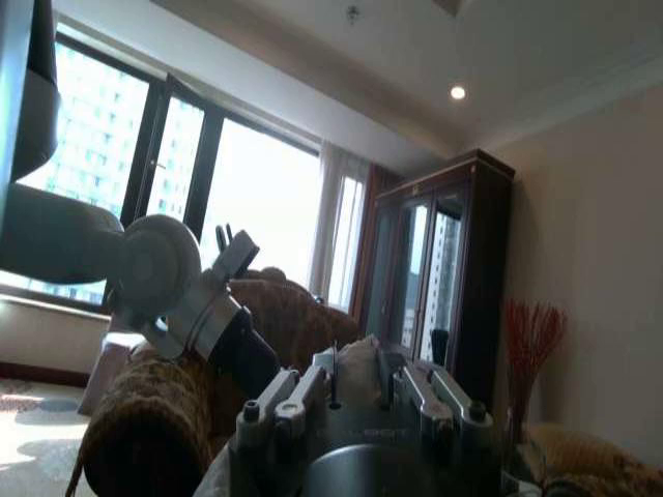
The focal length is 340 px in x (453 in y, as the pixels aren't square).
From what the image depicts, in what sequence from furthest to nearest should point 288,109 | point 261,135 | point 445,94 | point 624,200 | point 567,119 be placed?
point 261,135 → point 288,109 → point 445,94 → point 567,119 → point 624,200

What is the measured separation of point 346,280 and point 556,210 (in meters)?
2.371

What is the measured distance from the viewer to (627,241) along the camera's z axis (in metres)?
2.013

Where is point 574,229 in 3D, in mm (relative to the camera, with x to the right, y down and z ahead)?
(1646, -123, 2310)

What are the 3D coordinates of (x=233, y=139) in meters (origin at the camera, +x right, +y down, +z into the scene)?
(-1.232, -1.038, 4.094)

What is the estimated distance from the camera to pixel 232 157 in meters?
4.081

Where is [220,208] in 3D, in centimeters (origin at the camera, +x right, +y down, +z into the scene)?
(-136.4, -39.8, 400.4)

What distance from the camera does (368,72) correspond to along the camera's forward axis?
3017 mm

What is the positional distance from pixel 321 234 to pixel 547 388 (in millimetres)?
2617

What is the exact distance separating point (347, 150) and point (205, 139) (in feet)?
5.646

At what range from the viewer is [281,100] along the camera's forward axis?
10.929 feet

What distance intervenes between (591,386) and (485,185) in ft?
4.144

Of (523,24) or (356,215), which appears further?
(356,215)

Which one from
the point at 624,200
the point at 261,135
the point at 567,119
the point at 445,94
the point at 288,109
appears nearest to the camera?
the point at 624,200

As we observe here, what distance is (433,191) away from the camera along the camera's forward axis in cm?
312.8

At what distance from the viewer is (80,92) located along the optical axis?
137.68 inches

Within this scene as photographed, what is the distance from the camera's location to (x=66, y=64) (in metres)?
3.458

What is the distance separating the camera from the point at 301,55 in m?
2.930

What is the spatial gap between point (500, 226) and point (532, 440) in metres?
1.362

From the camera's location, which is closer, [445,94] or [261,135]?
[445,94]

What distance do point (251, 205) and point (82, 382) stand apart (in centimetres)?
217.7

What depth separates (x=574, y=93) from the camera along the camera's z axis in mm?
2460

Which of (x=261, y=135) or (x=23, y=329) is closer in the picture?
(x=23, y=329)
